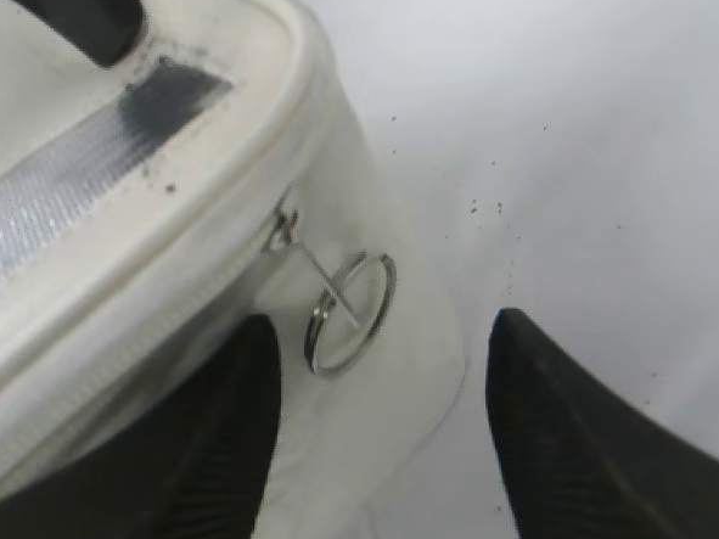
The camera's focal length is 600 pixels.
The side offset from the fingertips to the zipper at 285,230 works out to 0.7 inches left.
